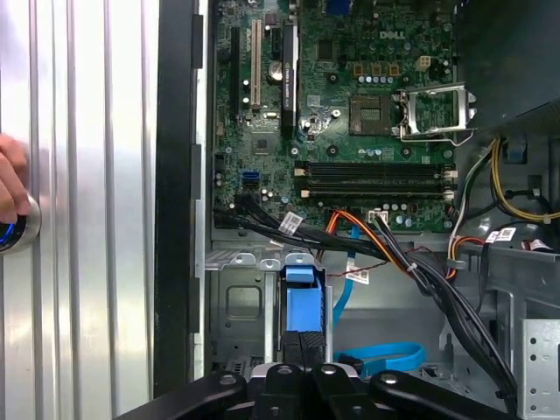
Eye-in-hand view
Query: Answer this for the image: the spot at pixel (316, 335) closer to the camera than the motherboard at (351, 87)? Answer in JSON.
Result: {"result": true}
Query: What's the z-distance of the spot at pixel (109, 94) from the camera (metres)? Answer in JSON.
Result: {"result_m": 0.368}
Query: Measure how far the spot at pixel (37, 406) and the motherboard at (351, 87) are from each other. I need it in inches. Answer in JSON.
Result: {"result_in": 18.4}
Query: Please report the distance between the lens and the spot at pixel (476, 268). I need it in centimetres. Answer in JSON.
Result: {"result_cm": 30.7}
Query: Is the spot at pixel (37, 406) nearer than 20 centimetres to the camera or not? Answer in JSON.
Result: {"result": false}
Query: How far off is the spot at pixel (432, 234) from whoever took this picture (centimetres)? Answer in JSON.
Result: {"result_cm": 35.9}
